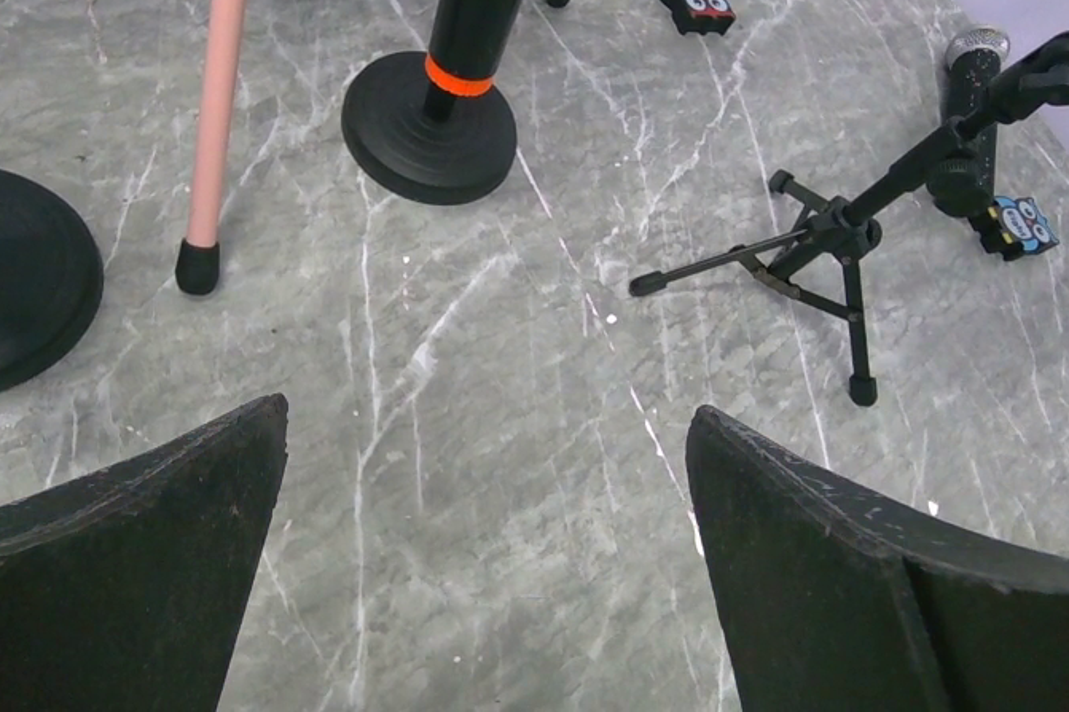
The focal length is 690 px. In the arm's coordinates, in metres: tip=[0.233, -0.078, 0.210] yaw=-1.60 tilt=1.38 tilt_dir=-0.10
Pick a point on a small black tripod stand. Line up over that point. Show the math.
Small black tripod stand: pixel (1057, 75)
Going straight down, the gripper lands at: (364, 559)
Offset right in the picture ≈ 0.236 m
Offset up in the picture ≈ 0.171 m
Picture right, in the arm's axes = (cos(yaw), sin(yaw)) = (cos(-1.60), sin(-1.60)) = (-0.029, -1.000)
Picture up, in the arm's axes = (-sin(yaw), cos(yaw)) = (1.000, -0.029)
Move = offset right · picture right + offset up · picture up = 0.236 · (-0.029, -1.000) + 0.171 · (1.000, -0.029) = (0.164, -0.241) m
Target = tip + move = (0.233, -0.078) + (0.164, -0.241) = (0.397, -0.319) m
Length of the move = √(0.164² + (-0.241)²) = 0.292 m
Lined up before moving (within 0.02 m)? 0.292 ≥ 0.02, so no
